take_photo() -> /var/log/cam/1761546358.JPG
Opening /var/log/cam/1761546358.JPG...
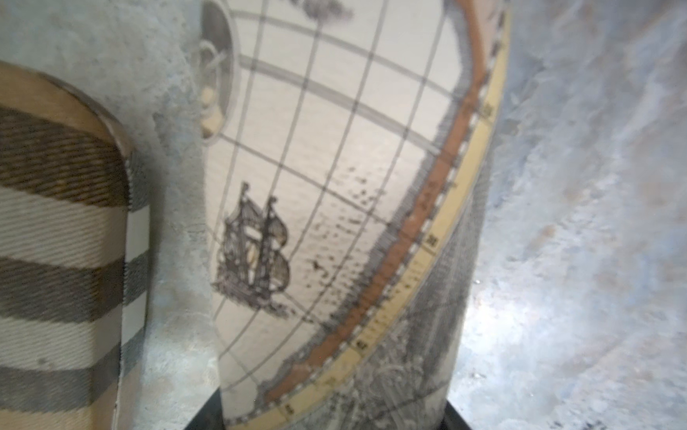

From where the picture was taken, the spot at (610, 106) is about 2.9 in away.
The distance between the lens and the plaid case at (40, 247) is 2.3 in.
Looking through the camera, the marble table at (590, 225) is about 3.2 in away.
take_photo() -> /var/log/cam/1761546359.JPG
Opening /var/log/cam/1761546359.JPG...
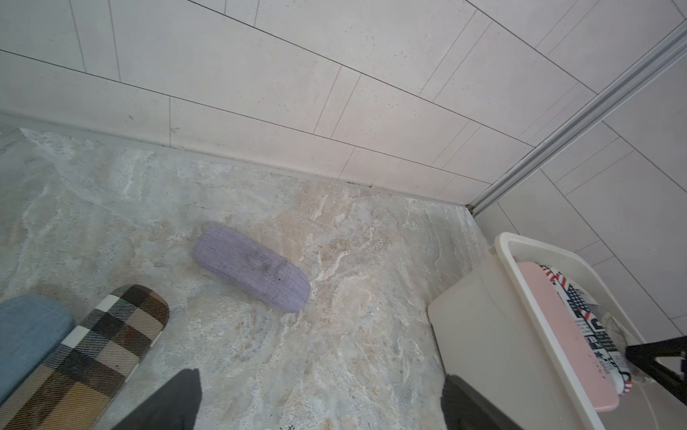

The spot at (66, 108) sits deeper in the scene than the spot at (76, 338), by 6.3 in.
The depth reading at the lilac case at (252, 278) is 12.4 in.
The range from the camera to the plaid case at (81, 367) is 7.7 in.
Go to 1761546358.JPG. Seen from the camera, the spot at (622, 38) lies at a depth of 2.8 in.
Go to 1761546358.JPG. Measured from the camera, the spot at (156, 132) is 3.2 in away.
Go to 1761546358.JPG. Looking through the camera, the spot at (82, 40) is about 3.0 in away.
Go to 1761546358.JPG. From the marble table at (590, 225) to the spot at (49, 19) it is 6.7 in.
